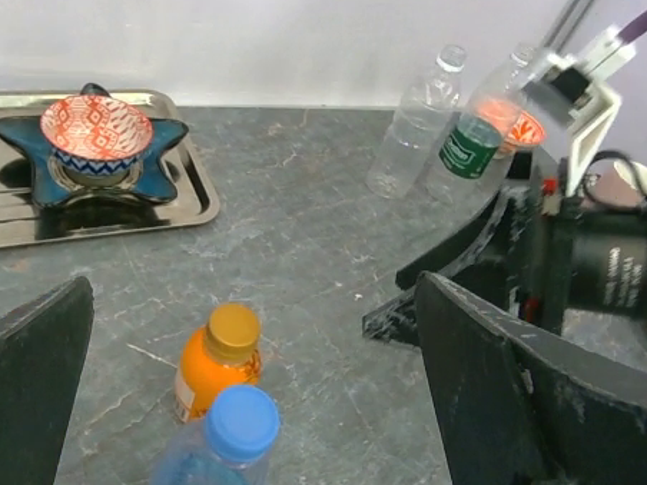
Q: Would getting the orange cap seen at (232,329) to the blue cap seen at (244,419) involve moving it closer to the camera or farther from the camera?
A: closer
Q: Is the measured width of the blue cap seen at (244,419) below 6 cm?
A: yes
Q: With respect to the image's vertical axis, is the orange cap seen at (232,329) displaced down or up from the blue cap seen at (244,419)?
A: up
